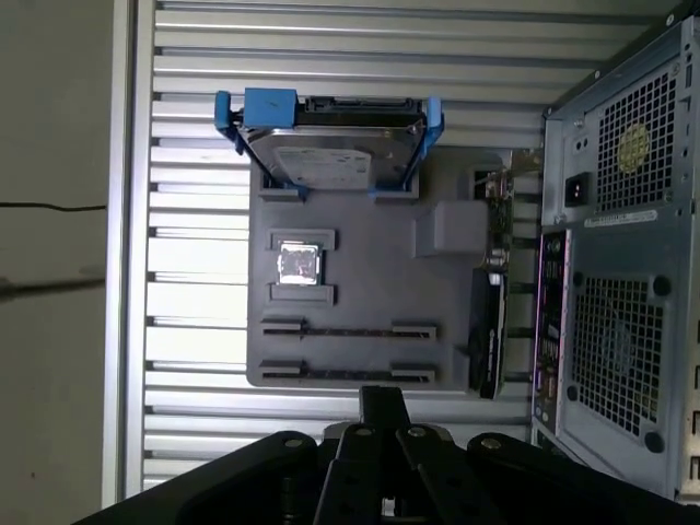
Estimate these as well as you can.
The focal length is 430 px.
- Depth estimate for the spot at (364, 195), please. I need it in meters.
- about 0.369 meters
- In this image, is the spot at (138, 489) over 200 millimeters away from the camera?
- yes
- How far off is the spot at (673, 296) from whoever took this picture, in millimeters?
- about 216 millimeters
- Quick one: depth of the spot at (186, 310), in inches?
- about 14.9 inches
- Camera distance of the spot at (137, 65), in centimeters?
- about 37.7 centimeters
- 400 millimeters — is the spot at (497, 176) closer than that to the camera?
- yes
